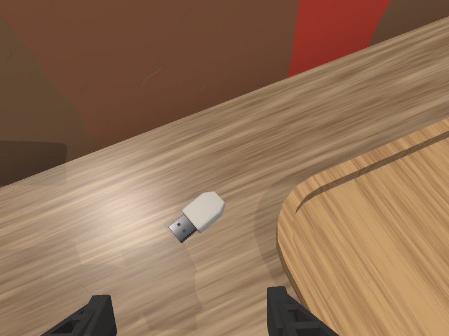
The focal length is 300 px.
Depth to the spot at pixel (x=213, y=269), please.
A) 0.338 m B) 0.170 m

B

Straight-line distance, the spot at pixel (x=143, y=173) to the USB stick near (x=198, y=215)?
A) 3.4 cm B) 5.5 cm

B

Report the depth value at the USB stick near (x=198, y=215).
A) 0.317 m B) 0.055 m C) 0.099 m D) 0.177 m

D

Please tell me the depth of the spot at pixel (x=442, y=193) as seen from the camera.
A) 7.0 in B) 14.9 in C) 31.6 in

A

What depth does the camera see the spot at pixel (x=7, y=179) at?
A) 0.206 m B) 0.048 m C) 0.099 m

A

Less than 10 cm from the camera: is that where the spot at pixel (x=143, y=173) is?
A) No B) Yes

A

